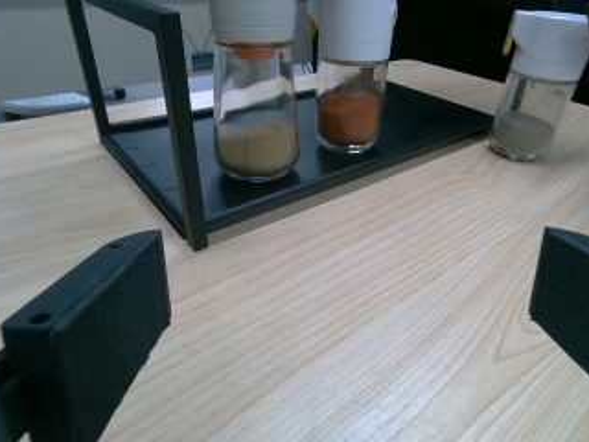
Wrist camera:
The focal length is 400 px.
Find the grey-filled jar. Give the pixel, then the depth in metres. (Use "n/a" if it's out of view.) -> (531,102), 0.38 m
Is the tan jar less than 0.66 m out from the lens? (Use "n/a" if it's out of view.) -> Yes
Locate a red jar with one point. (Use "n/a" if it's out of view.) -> (350,91)
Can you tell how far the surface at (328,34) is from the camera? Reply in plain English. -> It's 0.34 m away.
